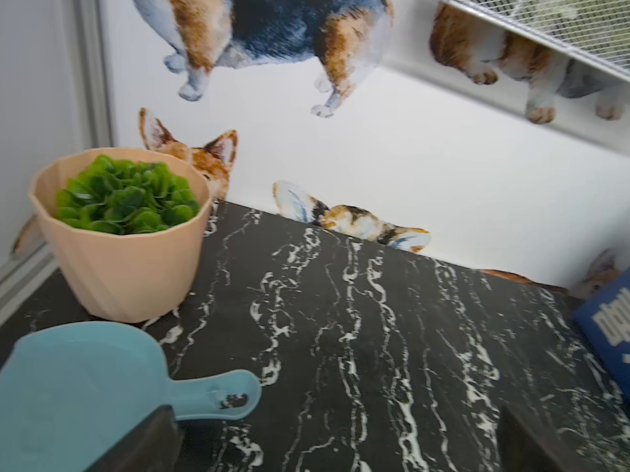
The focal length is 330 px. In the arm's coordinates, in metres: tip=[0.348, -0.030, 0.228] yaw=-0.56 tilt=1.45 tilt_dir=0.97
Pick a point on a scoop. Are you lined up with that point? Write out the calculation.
Scoop: pixel (49, 422)
Spot straight below the gripper: below the image
Offset right in the image ≈ -0.156 m
Offset up in the image ≈ 0.074 m
Image right, in the arm's axes = (cos(yaw), sin(yaw)) = (cos(-0.56), sin(-0.56)) = (0.847, -0.531)
Image up, in the arm's axes = (-sin(yaw), cos(yaw)) = (0.531, 0.847)
Move = offset right · image right + offset up · image up = -0.156 · (0.847, -0.531) + 0.074 · (0.531, 0.847) = (-0.093, 0.146) m
Target = tip + move = (0.348, -0.030) + (-0.093, 0.146) = (0.255, 0.116) m
Distance to move = √((-0.093)² + 0.146²) = 0.173 m
Lined up (within 0.02 m)? 0.173 ≥ 0.02, so no
